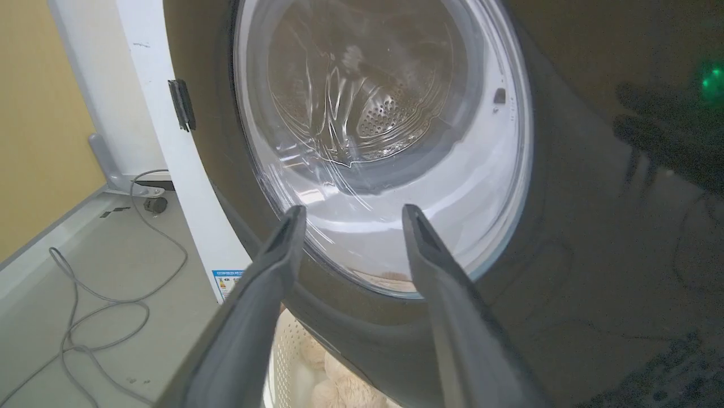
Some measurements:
Between pixel column 213, row 285 and pixel column 69, row 42, how much farther out is the latter in cm? Answer in JSON.

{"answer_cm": 16.8}

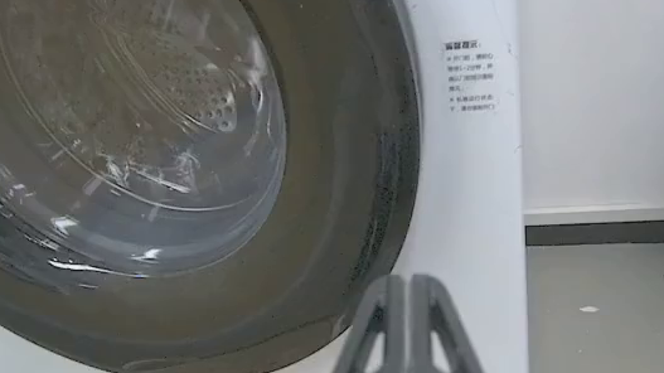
Between the door @ column 348, row 126 and pixel column 111, row 170, how much farther out is the latter in cm? Answer in JSON.

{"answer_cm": 16.1}

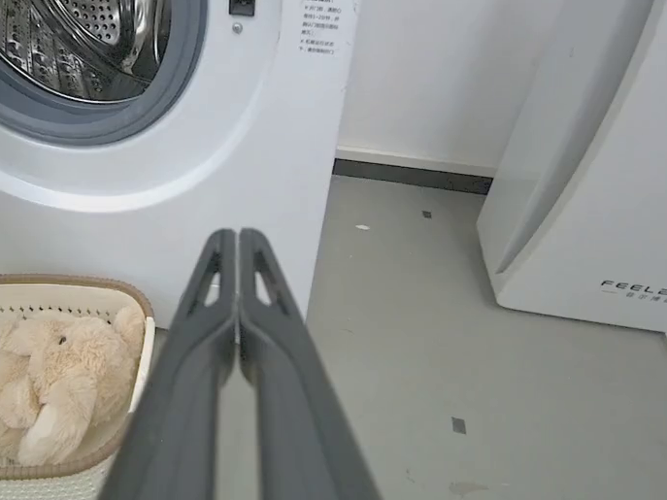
Between pixel column 153, row 259 and pixel column 588, row 322, how much farther out is the latter in cm? Answer in JSON.

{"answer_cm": 28.7}

